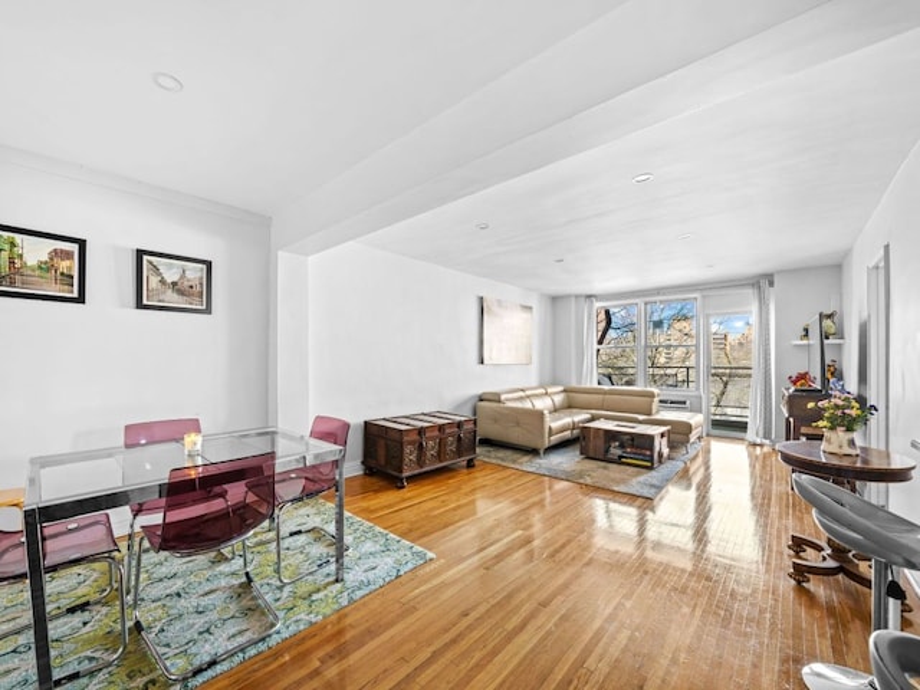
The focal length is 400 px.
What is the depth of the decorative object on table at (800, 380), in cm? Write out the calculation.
Edges: (788, 381), (815, 379)
Actual span ≈ 32.4 cm
Span in pixels = √((815 - 788)² + (381 - 379)²) = 27 px
Distance from the camera = focal length × actual span / span in pixels = 400 × 32.4 / 27 = 480.0 cm
